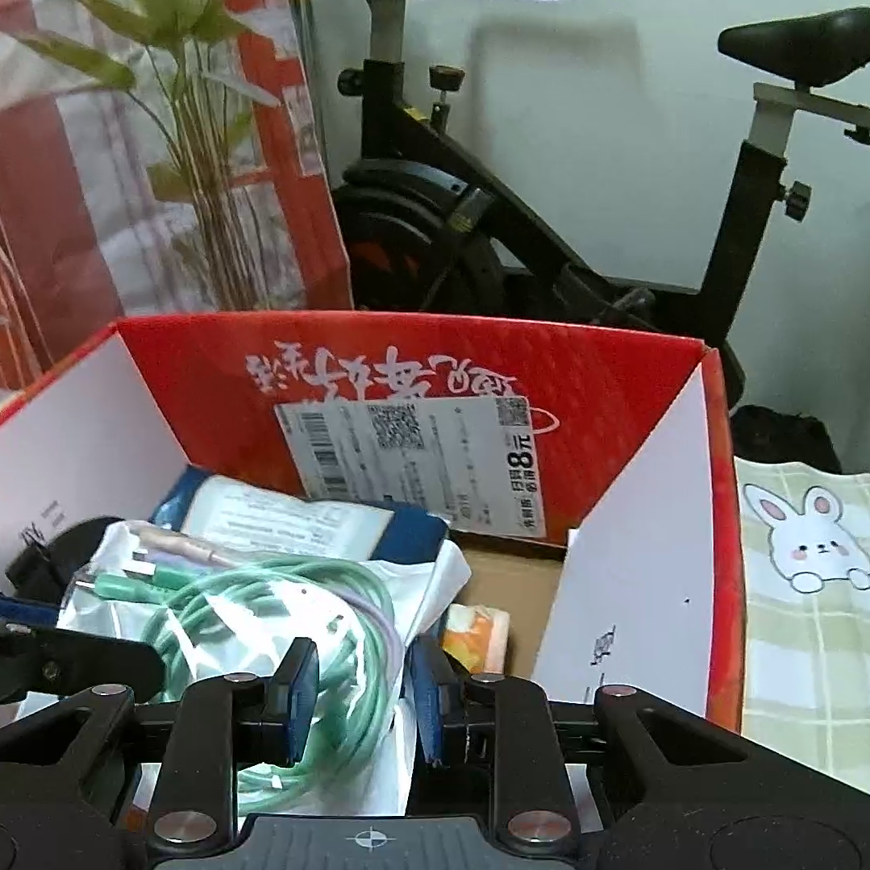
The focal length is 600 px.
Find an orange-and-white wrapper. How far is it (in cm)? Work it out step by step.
Pixel: (477, 635)
Edges: (441, 635), (508, 643)
Span in pixels = sqrt((508 - 441)^2 + (643 - 635)^2) = 67 px
Real span ≈ 2.7 cm
Depth = focal length * real span / span in pixels = 600 * 2.7 / 67 = 24.2 cm
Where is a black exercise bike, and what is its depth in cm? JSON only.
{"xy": [522, 223], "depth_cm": 82.2}
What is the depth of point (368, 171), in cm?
89.3
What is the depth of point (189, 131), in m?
0.64
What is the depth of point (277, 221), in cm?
80.5
